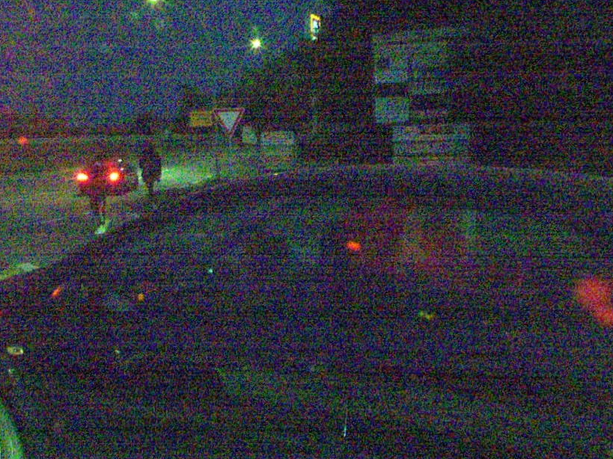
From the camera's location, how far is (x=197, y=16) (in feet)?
93.6

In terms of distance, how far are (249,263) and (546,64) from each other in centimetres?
2147

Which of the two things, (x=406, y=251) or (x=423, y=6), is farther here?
(x=423, y=6)

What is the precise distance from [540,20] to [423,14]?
402 cm

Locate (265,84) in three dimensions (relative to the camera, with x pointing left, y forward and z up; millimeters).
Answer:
(3043, 54059, 10364)

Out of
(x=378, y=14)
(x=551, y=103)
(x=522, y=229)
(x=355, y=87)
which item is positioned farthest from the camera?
(x=355, y=87)

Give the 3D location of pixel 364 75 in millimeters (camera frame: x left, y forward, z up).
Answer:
(-2055, 27511, 5464)

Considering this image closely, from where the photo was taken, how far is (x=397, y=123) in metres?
26.1

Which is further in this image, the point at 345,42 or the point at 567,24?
the point at 345,42

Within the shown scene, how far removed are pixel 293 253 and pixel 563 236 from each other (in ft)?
3.21

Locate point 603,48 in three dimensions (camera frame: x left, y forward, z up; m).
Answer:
(-7.23, 19.67, 4.39)

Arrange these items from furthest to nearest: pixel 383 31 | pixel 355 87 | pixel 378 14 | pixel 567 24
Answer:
pixel 355 87
pixel 378 14
pixel 383 31
pixel 567 24

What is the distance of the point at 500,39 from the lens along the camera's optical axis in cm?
2090

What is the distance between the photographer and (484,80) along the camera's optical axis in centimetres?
2237

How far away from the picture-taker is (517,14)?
23.6 m

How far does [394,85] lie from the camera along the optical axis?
30.6 m

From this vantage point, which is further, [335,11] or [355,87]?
[355,87]

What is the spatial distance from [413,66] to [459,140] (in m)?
2.82

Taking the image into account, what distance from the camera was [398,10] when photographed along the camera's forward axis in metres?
25.6

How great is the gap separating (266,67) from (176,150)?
57.0 feet

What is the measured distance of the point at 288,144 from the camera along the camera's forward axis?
1117 inches

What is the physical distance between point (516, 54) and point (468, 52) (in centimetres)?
160

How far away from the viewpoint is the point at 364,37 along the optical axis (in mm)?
28181
